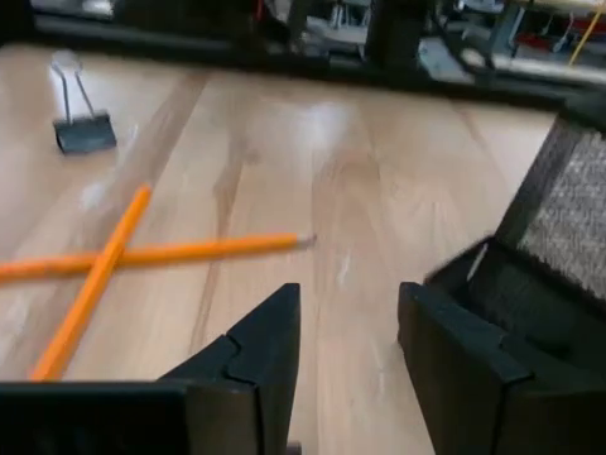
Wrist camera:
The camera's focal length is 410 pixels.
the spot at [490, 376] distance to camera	2.4 inches
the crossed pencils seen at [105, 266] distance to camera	7.1 inches
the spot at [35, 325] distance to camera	6.4 inches
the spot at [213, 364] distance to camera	2.5 inches
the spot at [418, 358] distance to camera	3.5 inches
